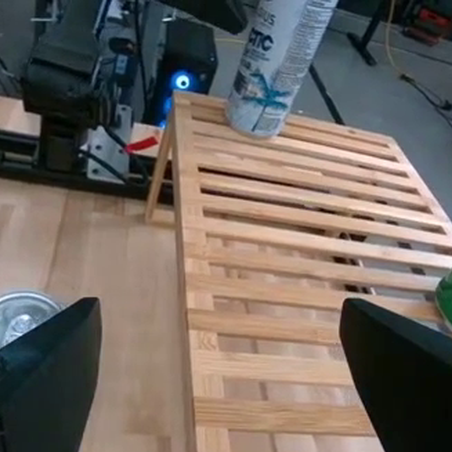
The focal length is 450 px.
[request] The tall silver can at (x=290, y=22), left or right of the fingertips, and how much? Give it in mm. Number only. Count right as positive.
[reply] +65
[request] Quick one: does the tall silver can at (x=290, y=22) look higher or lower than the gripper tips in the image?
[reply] higher
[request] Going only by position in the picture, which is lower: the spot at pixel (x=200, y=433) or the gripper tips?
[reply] the spot at pixel (x=200, y=433)
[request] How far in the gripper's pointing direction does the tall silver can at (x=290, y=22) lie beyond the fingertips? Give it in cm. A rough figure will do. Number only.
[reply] 29
